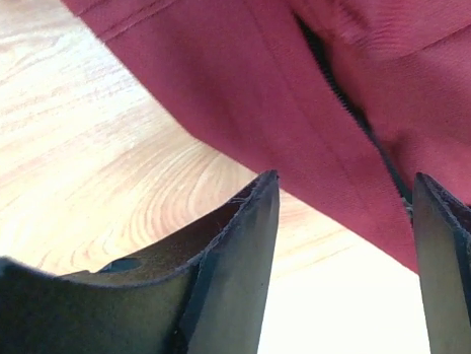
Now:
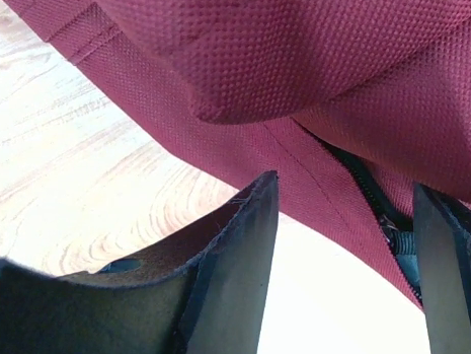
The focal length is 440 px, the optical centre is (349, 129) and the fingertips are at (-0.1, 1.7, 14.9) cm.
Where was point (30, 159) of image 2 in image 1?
[17, 153]
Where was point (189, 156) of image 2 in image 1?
[213, 139]
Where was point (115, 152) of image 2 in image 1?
[116, 146]
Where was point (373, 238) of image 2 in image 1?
[393, 223]
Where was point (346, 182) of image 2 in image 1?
[373, 163]
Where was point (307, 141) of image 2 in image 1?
[341, 121]
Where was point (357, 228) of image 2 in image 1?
[377, 213]
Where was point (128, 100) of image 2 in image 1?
[158, 80]
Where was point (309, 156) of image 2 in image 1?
[337, 139]
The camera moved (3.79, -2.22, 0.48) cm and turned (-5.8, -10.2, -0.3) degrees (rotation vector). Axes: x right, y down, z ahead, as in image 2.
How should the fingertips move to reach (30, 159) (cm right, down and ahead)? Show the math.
Match in image 1: (17, 153)
Lens distortion: small
Corrected for the turn = (17, 153) rotated by (5.8, 10.2, 0.3) degrees = (126, 107)
Disparity in x = 126 - 30 = 96 px
Pixels from centre = 126 - 349 = -223 px
Depth = (focal length · move right - pixels from centre · move ahead) / disparity = (440 · 3.79 - (-223) · 0.48) / 96 = (1667.6 - (-107.04)) / 96 = 1774.64 / 96 = 18.5 cm
Right of the camera ≈ -13.6 cm
Down from the camera ≈ 1.3 cm
Offset = (right, down, depth) - fingertips = (-13.6, 1.3, 18.5) - (-0.1, 1.7, 14.9) = (-13.5, -0.4, 3.6) cm
Between the fingers? no
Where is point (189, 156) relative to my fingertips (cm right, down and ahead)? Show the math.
Match in image 1: (213, 139)
Lens distortion: small
Corrected for the turn = (213, 139) rotated by (5.8, 10.2, 0.3) degrees = (295, 94)
Disparity in x = 295 - 189 = 106 px
Pixels from centre = 295 - 349 = -54 px
Depth = (focal length · move right - pixels from centre · move ahead) / disparity = (440 · 3.79 - (-54) · 0.48) / 106 = (1667.6 - (-25.92)) / 106 = 1693.52 / 106 = 16.0 cm
Right of the camera = (x - centre x) · depth / focal length = (189 - 349) · 16.0 / 440 = -5.8 cm
Down from the camera = (y - centre y) · depth / focal length = (156 - 129) · 16.0 / 440 = 1.0 cm
Offset = (right, down, depth) - fingertips = (-5.8, 1.0, 16.0) - (-0.1, 1.7, 14.9) = (-5.7, -0.7, 1.1) cm
Between the fingers? no
